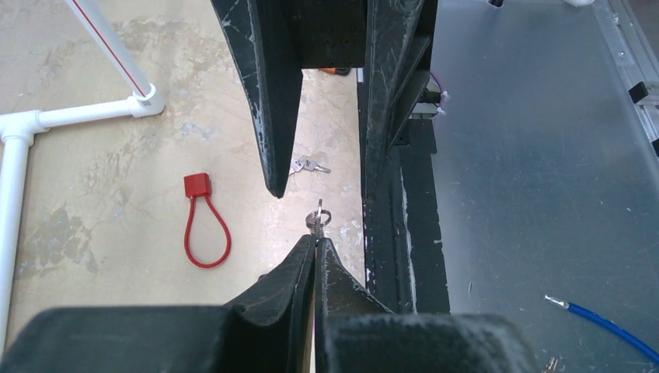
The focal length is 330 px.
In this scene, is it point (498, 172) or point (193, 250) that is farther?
point (498, 172)

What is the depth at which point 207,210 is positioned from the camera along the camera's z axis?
1.594 feet

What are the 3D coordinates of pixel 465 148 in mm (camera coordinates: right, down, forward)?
(215, -66, 546)

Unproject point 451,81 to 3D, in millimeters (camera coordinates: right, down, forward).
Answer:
(210, -195, 601)

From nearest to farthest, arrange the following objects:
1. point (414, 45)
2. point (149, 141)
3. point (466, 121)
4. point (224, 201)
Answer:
point (414, 45), point (224, 201), point (149, 141), point (466, 121)

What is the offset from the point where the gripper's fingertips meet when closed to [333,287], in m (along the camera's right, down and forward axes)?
(0.008, 0.002, -0.059)

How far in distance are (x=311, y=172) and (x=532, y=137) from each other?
381 millimetres

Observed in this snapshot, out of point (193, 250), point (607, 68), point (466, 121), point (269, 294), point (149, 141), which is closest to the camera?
point (269, 294)

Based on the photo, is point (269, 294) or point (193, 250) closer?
point (269, 294)

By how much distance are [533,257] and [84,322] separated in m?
0.552

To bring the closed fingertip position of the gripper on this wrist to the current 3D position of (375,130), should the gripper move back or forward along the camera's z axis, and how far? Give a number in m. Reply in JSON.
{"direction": "back", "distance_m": 0.022}

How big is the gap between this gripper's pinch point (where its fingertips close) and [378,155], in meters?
0.048

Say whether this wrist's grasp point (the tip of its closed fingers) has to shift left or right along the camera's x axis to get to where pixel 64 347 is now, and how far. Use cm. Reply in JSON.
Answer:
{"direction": "left", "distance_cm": 1.7}

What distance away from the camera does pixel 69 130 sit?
0.522 m

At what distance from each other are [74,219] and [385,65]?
20.77 inches

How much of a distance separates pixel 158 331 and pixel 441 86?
2.045 ft

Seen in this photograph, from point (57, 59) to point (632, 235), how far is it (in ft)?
3.239

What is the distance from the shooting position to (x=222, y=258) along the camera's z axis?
17.89 inches

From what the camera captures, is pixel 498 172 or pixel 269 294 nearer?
pixel 269 294

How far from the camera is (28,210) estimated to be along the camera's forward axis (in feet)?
1.540

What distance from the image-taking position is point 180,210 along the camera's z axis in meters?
0.483

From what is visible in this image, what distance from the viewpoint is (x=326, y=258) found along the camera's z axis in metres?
0.112

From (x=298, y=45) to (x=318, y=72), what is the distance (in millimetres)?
451

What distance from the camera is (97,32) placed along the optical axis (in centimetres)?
38.9

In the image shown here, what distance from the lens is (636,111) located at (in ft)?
1.974

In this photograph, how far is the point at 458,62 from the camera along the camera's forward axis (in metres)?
0.620

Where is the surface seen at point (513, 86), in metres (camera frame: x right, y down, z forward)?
(0.326, -0.187, 0.605)
